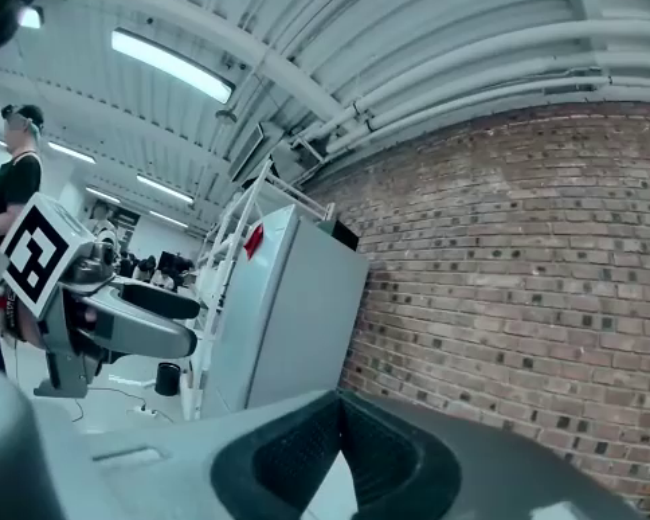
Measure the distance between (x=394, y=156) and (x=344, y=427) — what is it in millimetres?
1700

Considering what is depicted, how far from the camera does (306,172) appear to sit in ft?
7.05

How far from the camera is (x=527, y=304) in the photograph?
52.6 cm

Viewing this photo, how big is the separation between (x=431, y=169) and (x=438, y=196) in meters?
0.23

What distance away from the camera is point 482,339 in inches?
23.44

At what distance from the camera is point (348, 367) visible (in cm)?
97.5

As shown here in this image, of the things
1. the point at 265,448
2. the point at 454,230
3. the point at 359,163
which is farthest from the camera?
the point at 359,163

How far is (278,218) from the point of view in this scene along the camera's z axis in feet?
2.83

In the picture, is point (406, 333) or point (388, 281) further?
point (388, 281)

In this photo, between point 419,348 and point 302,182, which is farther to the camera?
point 302,182

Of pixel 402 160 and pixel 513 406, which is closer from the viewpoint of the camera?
pixel 513 406

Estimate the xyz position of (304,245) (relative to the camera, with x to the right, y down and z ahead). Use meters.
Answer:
(-0.086, -0.062, 0.849)

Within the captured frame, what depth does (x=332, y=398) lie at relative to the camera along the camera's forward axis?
0.09 metres

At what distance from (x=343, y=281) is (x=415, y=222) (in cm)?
52.2

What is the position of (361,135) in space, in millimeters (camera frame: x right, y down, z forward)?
(266, -967, 1464)

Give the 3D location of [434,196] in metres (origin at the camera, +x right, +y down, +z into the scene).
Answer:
(0.595, -0.366, 1.033)

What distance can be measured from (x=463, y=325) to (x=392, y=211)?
794 millimetres

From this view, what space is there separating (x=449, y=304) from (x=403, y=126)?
1.22 m

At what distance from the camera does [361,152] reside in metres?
1.73

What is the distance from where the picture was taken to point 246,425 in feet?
0.20

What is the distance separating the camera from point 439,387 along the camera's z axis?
2.056 ft

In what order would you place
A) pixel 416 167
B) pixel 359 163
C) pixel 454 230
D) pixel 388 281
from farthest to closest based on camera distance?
pixel 359 163
pixel 416 167
pixel 388 281
pixel 454 230

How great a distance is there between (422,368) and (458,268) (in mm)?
468
